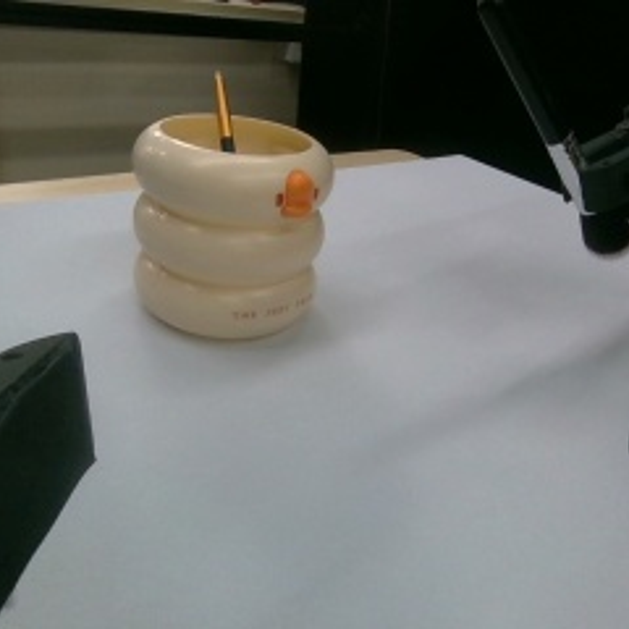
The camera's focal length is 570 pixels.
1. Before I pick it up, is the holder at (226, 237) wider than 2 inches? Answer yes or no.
yes
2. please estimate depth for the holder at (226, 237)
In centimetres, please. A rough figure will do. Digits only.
27
